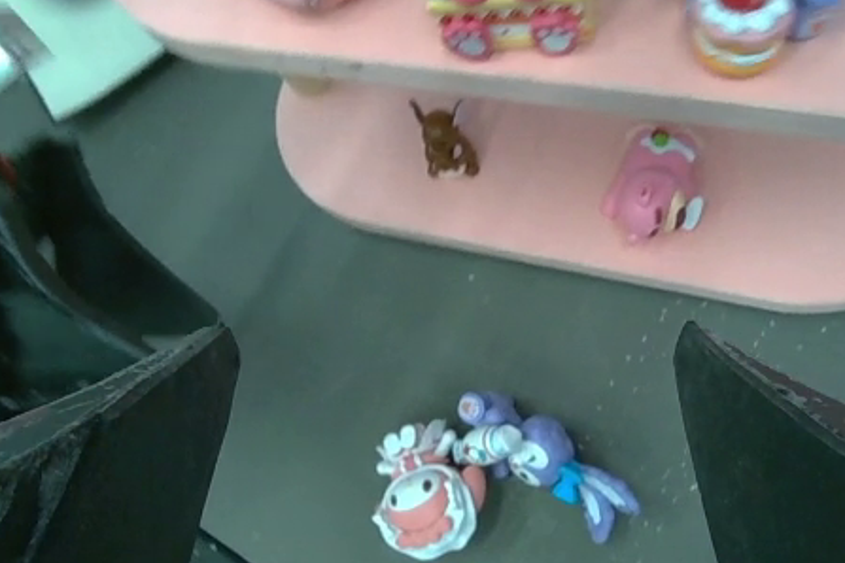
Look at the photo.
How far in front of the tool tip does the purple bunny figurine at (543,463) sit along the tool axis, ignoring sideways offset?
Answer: 6.2 cm.
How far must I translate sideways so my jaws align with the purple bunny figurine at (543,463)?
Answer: Right: 3.6 cm.
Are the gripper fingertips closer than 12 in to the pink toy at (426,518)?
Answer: Yep.
